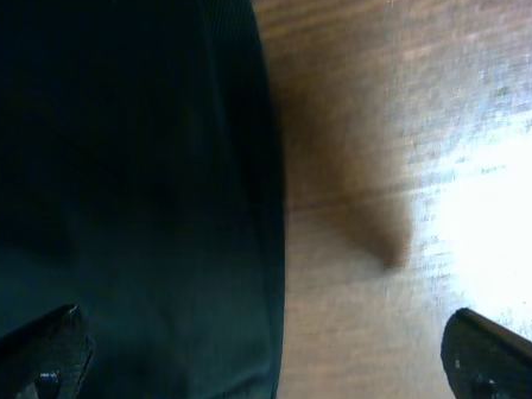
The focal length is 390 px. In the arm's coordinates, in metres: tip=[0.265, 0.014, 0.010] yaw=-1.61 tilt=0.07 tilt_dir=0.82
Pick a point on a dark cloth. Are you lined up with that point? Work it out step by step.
Dark cloth: pixel (86, 171)
Going straight down, the gripper lands at: (270, 275)
Error right in the image: about -0.051 m
Error up in the image: about 0.031 m
Image right, in the arm's axes = (cos(yaw), sin(yaw)) = (cos(-1.61), sin(-1.61)) = (-0.039, -0.999)
Image up, in the arm's axes = (-sin(yaw), cos(yaw)) = (0.999, -0.039)
Move = error right * image right + error up * image up = -0.051 * (-0.039, -0.999) + 0.031 * (0.999, -0.039) = (0.033, 0.050) m
Goal = tip + move = (0.265, 0.014) + (0.033, 0.050) = (0.298, 0.064) m
Distance to move = sqrt(0.033^2 + 0.050^2) = 0.060 m
Lined up (within 0.02 m)? 0.060 >= 0.02, so no
